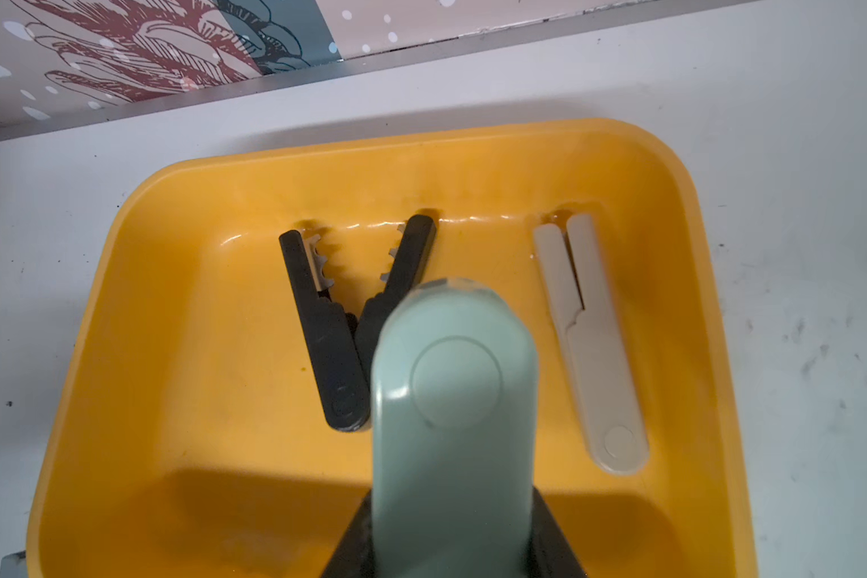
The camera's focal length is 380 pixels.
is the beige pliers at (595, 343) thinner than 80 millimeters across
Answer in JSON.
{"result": true}
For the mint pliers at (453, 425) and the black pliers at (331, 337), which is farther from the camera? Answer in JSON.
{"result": "black pliers"}
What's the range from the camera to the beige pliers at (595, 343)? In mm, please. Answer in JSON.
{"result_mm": 218}
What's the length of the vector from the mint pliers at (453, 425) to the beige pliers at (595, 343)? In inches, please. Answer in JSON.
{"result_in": 6.6}
